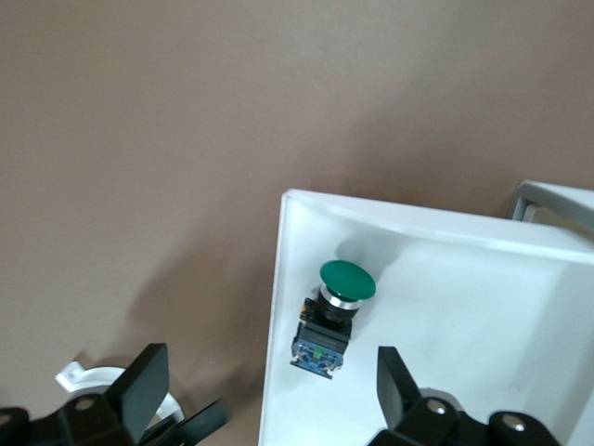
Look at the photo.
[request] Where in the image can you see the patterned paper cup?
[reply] I can't spot any patterned paper cup.
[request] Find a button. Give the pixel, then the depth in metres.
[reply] (334, 313), 0.235 meters
